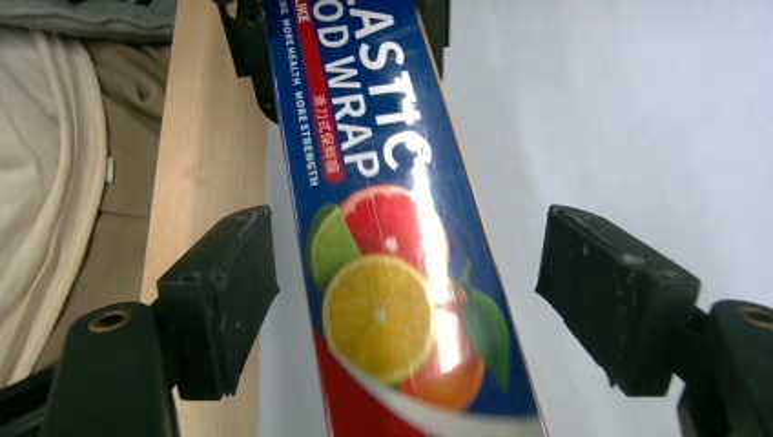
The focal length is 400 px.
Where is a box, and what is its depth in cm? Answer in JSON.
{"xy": [401, 274], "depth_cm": 9.8}
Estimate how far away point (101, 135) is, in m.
0.252
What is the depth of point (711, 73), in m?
0.245
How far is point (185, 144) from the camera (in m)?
0.249
